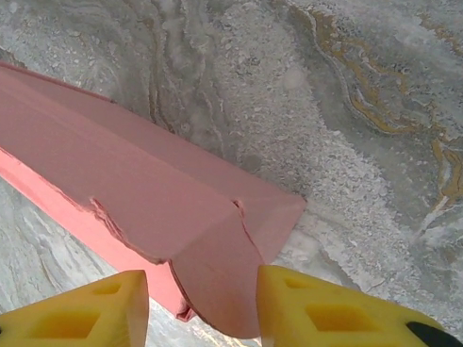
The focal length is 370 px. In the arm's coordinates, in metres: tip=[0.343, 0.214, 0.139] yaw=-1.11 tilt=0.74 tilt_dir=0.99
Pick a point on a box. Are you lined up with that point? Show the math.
Box: at (112, 173)
Going straight down, the gripper lands at: (202, 285)
Gap right in the image ≈ -0.026 m
Gap up in the image ≈ 0.030 m
Image right, in the arm's axes = (cos(yaw), sin(yaw)) = (cos(-1.11), sin(-1.11)) = (0.445, -0.896)
Image up, in the arm's axes = (-sin(yaw), cos(yaw)) = (0.896, 0.445)
Move = gap right × image right + gap up × image up = -0.026 × (0.445, -0.896) + 0.030 × (0.896, 0.445) = (0.015, 0.037) m
Goal = tip + move = (0.343, 0.214) + (0.015, 0.037) = (0.358, 0.251) m
Length of the move = √(0.015² + 0.037²) = 0.040 m
Lined up (within 0.02 m)? 0.040 ≥ 0.02, so no
